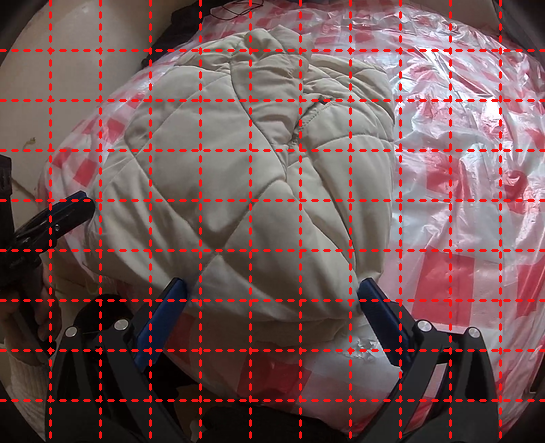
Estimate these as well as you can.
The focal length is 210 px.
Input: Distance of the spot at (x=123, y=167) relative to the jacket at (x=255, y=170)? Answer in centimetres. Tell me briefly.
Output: Estimated: 10.2 cm.
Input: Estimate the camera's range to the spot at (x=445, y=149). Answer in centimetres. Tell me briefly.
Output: Depth: 16.0 cm.
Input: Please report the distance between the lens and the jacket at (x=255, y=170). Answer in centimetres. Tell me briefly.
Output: Its depth is about 10.9 cm.
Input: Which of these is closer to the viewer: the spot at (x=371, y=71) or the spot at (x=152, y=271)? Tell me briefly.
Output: The spot at (x=152, y=271), it seems.
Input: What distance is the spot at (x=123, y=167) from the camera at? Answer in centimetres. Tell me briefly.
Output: The camera is 12.2 cm from the spot at (x=123, y=167).
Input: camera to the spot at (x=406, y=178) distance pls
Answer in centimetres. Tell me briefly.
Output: That's 16.4 cm.
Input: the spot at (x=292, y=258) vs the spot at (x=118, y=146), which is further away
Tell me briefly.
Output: The spot at (x=118, y=146) sits farther back.
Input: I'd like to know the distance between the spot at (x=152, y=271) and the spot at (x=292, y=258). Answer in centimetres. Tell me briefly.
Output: 8.2 cm
